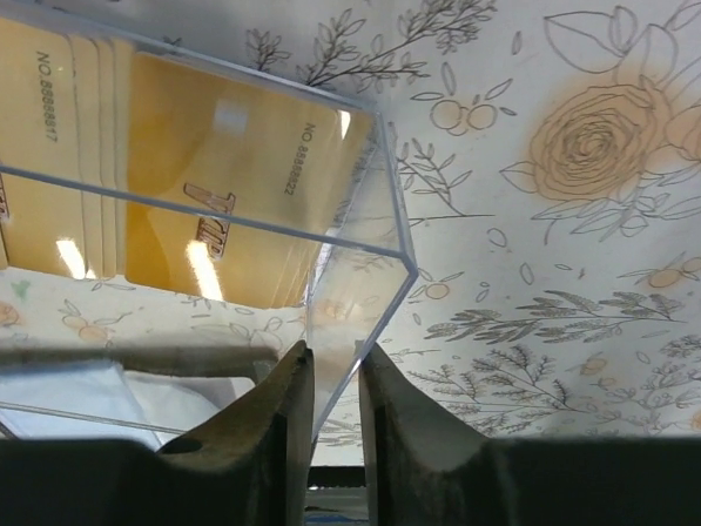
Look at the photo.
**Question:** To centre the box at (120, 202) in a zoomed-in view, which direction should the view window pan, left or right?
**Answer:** left

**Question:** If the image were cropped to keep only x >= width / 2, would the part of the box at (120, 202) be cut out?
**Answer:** yes

